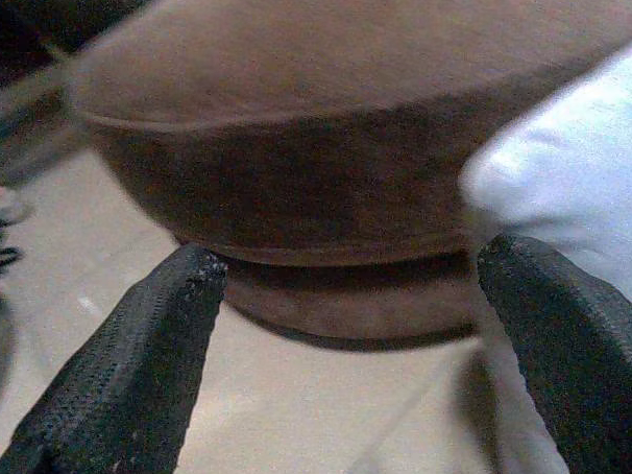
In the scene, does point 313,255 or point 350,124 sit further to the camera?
point 313,255

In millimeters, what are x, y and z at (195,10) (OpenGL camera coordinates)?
(-90, 169, -319)

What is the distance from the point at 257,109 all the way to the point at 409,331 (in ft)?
1.002

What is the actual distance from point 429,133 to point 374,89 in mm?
43

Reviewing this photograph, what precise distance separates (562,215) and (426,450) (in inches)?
14.61

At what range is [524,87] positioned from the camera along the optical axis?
24.1 cm

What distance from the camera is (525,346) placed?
85 mm

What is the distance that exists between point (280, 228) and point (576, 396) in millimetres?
278

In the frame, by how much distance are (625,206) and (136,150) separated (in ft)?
1.017

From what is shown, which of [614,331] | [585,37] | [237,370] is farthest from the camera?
[237,370]

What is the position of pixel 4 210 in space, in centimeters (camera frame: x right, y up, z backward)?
(-66.5, 5.7, -91.7)

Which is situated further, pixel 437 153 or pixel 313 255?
pixel 313 255

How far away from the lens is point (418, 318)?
44.0cm

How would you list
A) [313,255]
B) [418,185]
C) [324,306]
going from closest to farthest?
1. [418,185]
2. [313,255]
3. [324,306]

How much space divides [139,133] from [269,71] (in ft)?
0.374

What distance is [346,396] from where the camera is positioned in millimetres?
492

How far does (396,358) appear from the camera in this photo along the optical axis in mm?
501

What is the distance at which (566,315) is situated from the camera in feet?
0.237

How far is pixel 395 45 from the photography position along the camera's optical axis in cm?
24.4

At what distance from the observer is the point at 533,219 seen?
0.139m

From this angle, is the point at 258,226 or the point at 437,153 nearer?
the point at 437,153

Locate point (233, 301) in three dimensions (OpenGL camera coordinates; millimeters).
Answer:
(-109, -85, -563)

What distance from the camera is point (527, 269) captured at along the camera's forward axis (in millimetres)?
86
